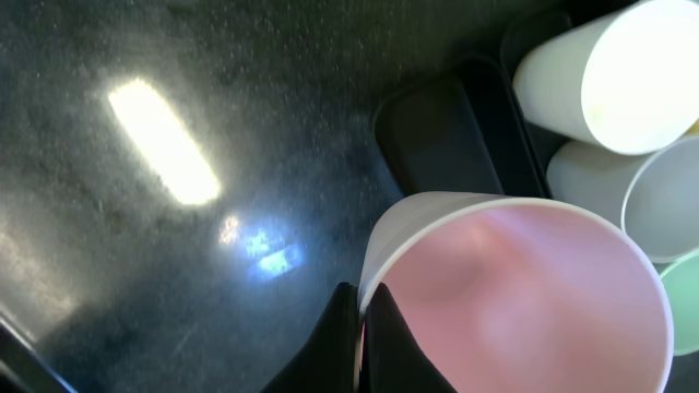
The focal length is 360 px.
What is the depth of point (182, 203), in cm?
24.9
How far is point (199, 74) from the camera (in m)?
0.232
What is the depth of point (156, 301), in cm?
26.3
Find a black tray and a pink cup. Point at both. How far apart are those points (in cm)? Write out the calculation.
Black tray: at (450, 132), depth ≈ 26.3 cm
Pink cup: at (525, 285), depth ≈ 13.0 cm
Difference in the image plane ≈ 8.2 cm
Depth difference = 26.3 - 13.0 = 13.3 cm
Total distance = √(difference in the image plane² + depth difference²) = √(8.2² + 13.3²) = 15.6 cm
